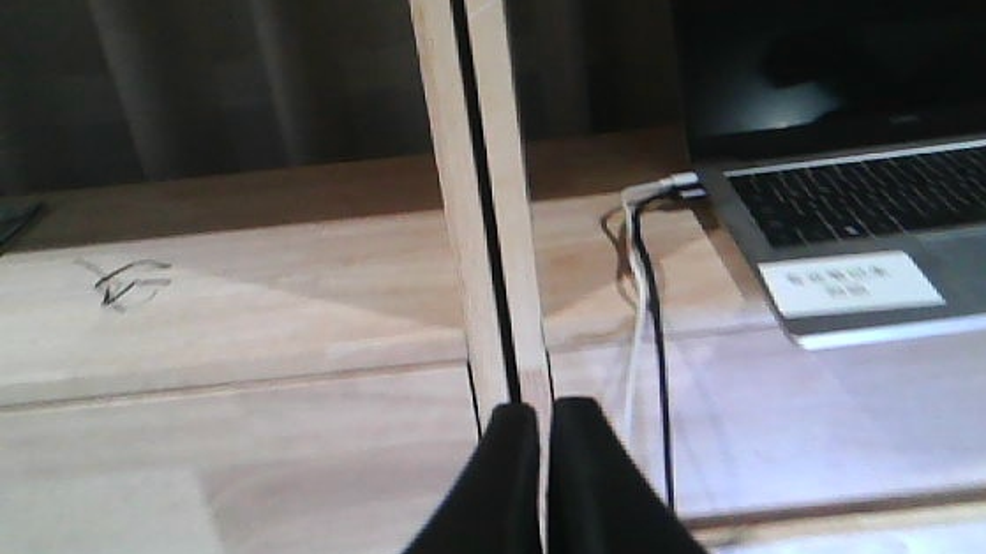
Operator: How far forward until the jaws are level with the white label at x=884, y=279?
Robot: That'd be 31.5 centimetres.
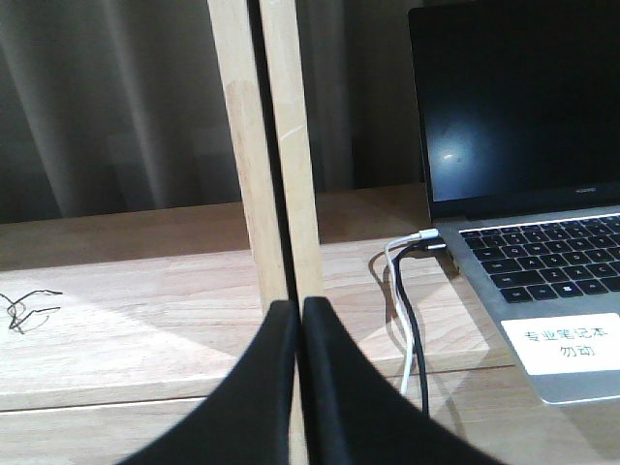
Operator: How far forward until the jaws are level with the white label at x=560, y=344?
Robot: That'd be 15.6 centimetres.
